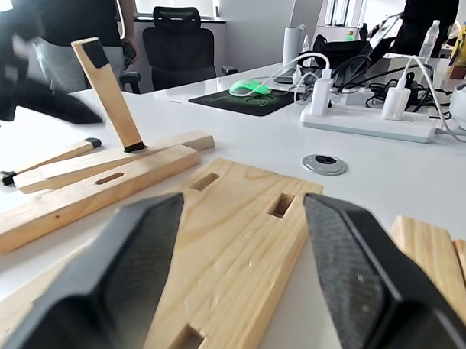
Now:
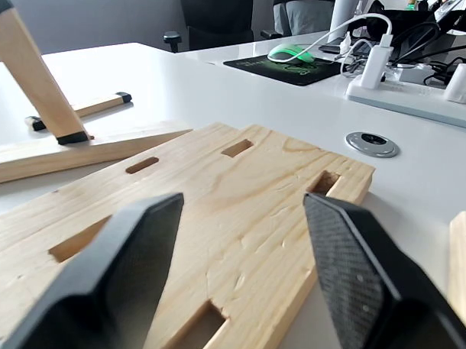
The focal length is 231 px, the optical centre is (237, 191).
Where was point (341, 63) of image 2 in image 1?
[294, 93]
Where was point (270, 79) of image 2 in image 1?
[232, 112]
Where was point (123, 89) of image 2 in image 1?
[92, 135]
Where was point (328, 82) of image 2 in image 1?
[285, 110]
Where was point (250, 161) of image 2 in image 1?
[217, 192]
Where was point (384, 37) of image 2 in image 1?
[324, 71]
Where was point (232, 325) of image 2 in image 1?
[210, 342]
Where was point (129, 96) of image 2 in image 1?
[99, 141]
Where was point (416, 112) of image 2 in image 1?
[360, 131]
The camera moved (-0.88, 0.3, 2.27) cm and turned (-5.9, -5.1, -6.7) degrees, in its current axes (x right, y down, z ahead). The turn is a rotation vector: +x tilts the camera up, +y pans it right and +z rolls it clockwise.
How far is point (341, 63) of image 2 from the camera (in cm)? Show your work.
Match in image 1: (294, 93)
Lens distortion: small
With the camera's turn undone = (294, 93) rotated by (5.9, 5.1, 6.7) degrees = (333, 69)
Shift in x = 333 − 341 = -8 px, too small to triangulate
Depth by eye ≈ 62.9 cm
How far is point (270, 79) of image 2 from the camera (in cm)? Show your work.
Match in image 1: (232, 112)
Lens distortion: small
With the camera's turn undone = (232, 112) rotated by (5.9, 5.1, 6.7) degrees = (264, 85)
Shift in x = 264 − 270 = -6 px, too small to triangulate
Depth by eye ≈ 49.6 cm
